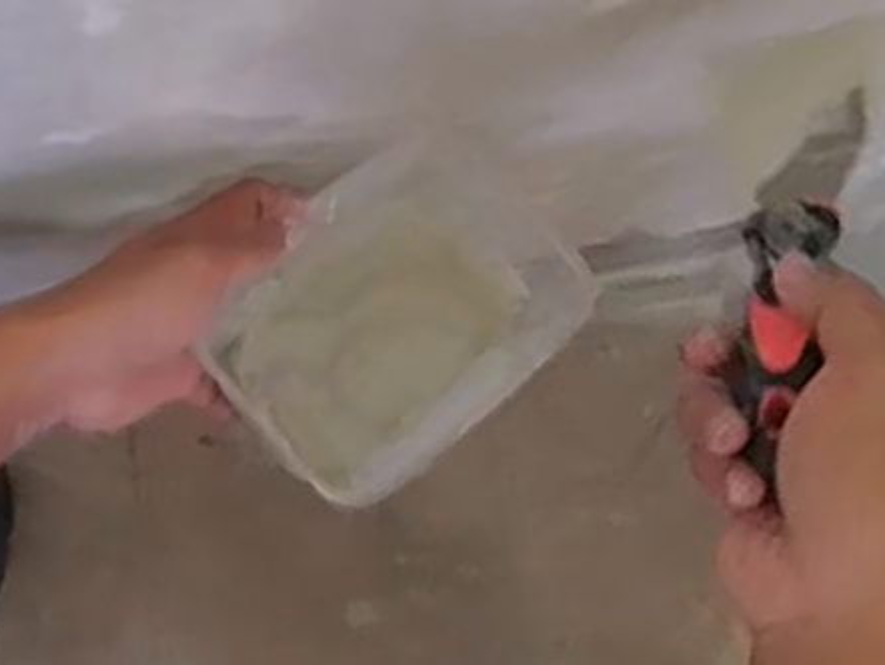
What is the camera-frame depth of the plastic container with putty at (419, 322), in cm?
59.6
